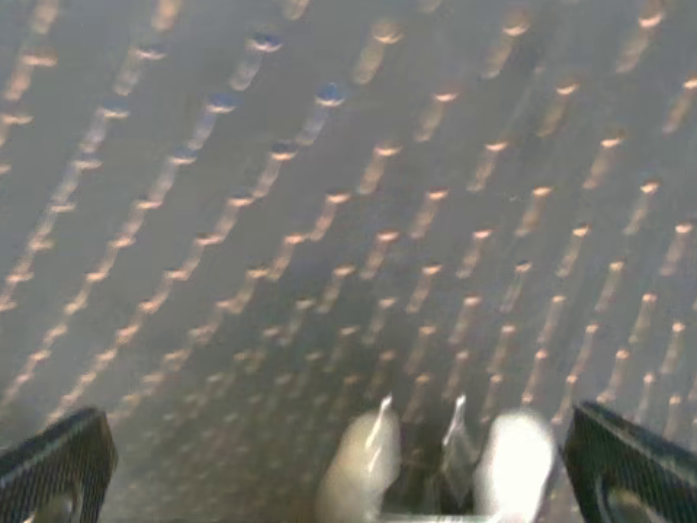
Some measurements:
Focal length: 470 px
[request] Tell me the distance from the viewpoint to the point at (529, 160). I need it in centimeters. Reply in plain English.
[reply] From the viewpoint of this photo, the point at (529, 160) is 11.7 centimeters away.
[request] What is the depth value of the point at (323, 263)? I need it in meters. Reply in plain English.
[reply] In this image, the depth of the point at (323, 263) is roughly 0.140 meters.
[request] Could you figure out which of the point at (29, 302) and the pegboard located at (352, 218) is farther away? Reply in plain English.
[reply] Depth comparison of the point at (29, 302) and the pegboard located at (352, 218): the farther is the point at (29, 302).
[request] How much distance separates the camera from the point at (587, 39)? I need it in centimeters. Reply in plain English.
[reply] In this image, the depth of the point at (587, 39) is roughly 10.0 centimeters.
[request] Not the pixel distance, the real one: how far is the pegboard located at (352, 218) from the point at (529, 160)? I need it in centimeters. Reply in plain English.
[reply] The point at (529, 160) lies at a distance from the pegboard located at (352, 218) of about 4.7 centimeters.
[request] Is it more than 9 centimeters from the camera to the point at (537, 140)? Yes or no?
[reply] yes
